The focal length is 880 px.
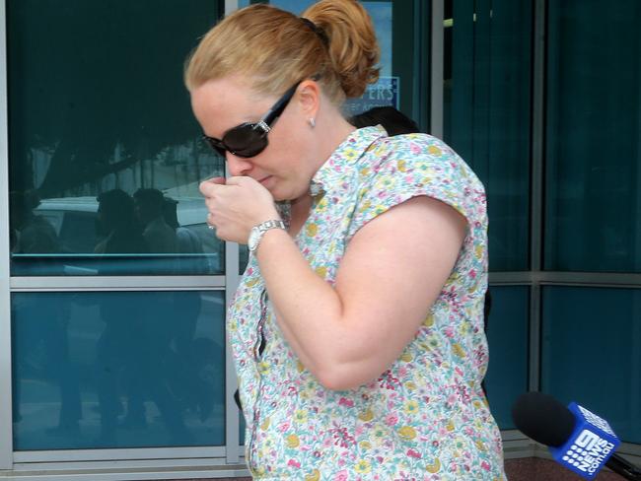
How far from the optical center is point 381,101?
5.04 metres

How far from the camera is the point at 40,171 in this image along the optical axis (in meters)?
4.82

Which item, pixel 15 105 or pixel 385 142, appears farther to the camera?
pixel 15 105

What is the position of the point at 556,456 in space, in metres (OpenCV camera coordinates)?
(0.30, 0.28, 1.14)

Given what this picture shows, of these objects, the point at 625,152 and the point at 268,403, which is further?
the point at 625,152

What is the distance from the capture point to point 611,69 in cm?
511

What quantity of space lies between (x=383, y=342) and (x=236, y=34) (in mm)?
507

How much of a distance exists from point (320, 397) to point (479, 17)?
425 cm

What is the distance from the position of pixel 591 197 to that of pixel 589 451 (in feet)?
14.3

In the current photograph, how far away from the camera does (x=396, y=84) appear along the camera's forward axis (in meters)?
5.06

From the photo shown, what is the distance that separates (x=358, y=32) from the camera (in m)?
1.43

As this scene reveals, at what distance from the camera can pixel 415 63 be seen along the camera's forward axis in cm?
506

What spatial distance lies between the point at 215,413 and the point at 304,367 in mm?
3865

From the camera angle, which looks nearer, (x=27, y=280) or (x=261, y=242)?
(x=261, y=242)

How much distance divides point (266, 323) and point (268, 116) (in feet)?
1.08

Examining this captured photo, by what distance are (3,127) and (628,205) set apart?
137 inches

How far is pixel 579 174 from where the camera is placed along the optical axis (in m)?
5.26

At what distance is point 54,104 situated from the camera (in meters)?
4.79

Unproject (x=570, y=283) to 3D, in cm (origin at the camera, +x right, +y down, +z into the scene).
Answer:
(149, 26, 529)

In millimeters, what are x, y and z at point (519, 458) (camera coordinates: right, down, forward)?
(1186, 1304, 5281)

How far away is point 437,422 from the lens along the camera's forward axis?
1286 millimetres
